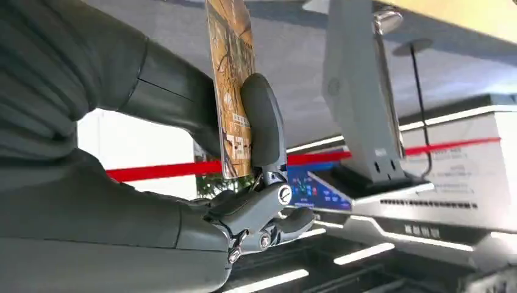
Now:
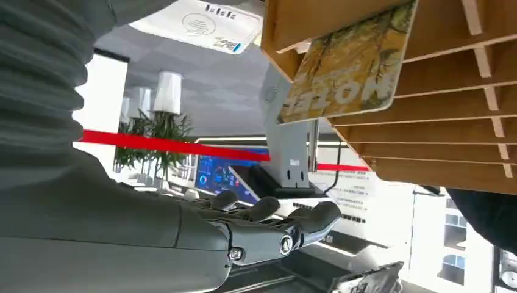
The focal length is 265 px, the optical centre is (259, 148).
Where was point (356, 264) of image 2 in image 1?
[481, 258]
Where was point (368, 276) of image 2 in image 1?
[506, 272]
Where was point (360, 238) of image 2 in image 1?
[475, 227]
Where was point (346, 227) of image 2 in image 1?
[453, 217]
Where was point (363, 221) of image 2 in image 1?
[473, 206]
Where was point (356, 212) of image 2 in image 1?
[461, 197]
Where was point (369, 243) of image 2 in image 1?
[491, 231]
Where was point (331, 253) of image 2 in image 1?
[442, 249]
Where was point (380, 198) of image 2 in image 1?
[490, 175]
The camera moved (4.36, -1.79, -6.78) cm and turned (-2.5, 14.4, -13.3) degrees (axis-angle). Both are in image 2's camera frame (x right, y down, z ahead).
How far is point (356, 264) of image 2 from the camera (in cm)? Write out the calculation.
In image 1: (481, 258)
Lens distortion: small
With the camera's turn undone = (481, 258) rotated by (2.5, -14.4, 13.3) degrees = (360, 264)
Disparity in x = 360 - 356 = 4 px, too small to triangulate
Estimated depth ~ 518.0 cm
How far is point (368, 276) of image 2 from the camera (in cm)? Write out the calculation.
In image 1: (506, 272)
Lens distortion: small
With the camera's turn undone = (506, 272) rotated by (2.5, -14.4, 13.3) degrees = (375, 277)
Disparity in x = 375 - 368 = 7 px, too small to triangulate
Estimated depth ~ 278.3 cm
